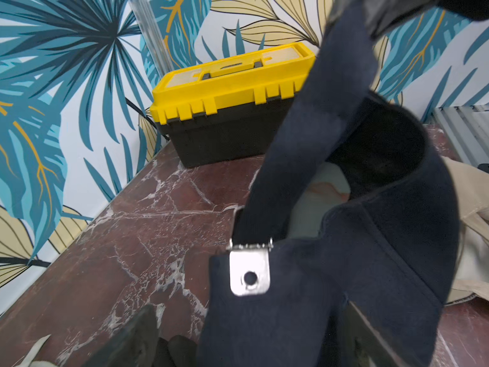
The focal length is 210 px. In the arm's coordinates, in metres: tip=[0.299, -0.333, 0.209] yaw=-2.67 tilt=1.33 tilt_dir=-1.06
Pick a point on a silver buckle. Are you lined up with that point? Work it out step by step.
Silver buckle: at (250, 271)
Going straight down, the gripper lands at: (249, 311)
Offset right in the image ~ 0.005 m
Offset up in the image ~ 0.004 m
Image right, in the arm's axes = (cos(yaw), sin(yaw)) = (cos(-2.67), sin(-2.67)) = (-0.891, -0.454)
Image up, in the arm's axes = (-sin(yaw), cos(yaw)) = (0.454, -0.891)
Move = offset right * image right + offset up * image up = 0.005 * (-0.891, -0.454) + 0.004 * (0.454, -0.891) = (-0.003, -0.006) m
Goal = tip + move = (0.299, -0.333) + (-0.003, -0.006) = (0.296, -0.339) m
Distance to move = sqrt((-0.003)**2 + (-0.006)**2) = 0.007 m
Lined up (within 0.02 m)? 0.007 < 0.02, so yes
